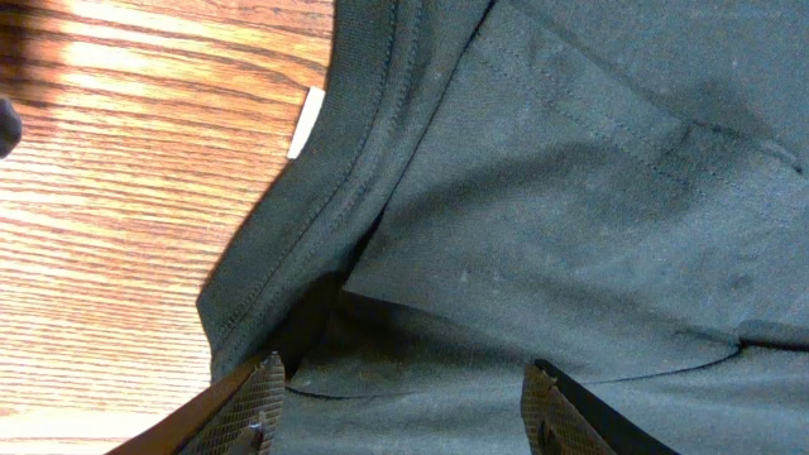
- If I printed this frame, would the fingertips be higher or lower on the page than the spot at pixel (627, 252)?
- In the frame, the fingertips appear lower than the spot at pixel (627, 252).
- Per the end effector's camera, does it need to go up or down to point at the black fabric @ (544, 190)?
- Move the hand up.
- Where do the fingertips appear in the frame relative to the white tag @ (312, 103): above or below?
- In the frame, the fingertips are below the white tag @ (312, 103).
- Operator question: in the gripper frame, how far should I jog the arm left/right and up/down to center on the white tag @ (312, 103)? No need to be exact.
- Move 3 cm to the left and 5 cm up.
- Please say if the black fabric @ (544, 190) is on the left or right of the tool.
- Pretty sure it's right.
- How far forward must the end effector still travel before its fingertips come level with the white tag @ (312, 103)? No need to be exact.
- Still 8 cm.
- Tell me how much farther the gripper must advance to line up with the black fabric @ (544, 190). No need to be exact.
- Approximately 8 cm.
